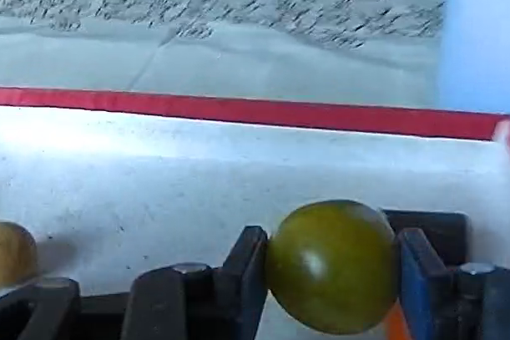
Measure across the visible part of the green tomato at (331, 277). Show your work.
Physical size ≈ 3.0 cm
Opposite edges: (331, 200), (331, 333)
Size in pixels = 333 − 200 = 133 px
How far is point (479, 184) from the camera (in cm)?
29.8
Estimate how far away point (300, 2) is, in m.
0.551
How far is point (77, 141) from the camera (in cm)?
32.0
